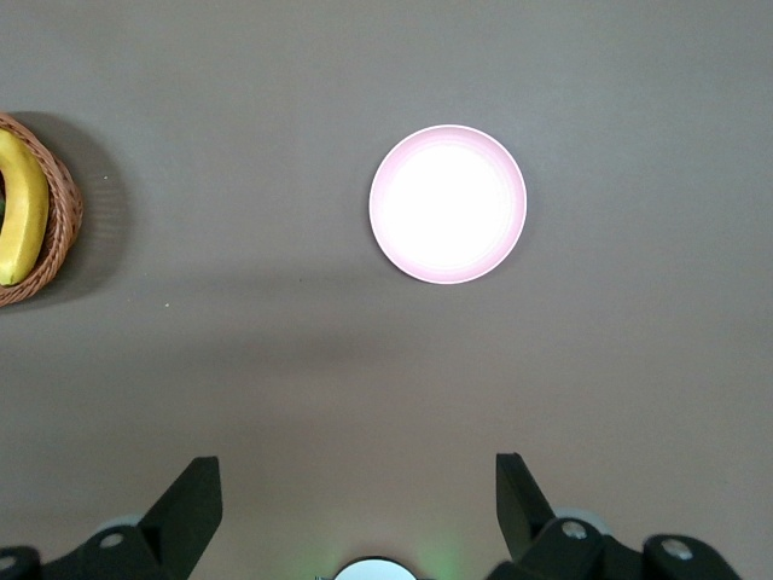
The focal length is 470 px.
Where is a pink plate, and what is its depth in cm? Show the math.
Position in the image: (449, 190)
Opposite edges: (448, 126), (448, 283)
Apparent size = 283 - 126 = 157 px
Physical size ≈ 19.6 cm
Distance from the camera = focal length * physical size / apparent size = 470 * 19.6 / 157 = 58.7 cm
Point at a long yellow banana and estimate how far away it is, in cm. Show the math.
Position in the image: (22, 232)
Opposite edges: (24, 144), (24, 278)
Apparent size = 278 - 144 = 134 px
Physical size ≈ 15.8 cm
Distance from the camera = focal length * physical size / apparent size = 470 * 15.8 / 134 = 55.4 cm
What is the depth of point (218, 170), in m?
0.60
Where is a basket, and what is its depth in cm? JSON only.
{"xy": [65, 199], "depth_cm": 54.4}
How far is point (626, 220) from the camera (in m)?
0.60
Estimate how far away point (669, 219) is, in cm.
59.9
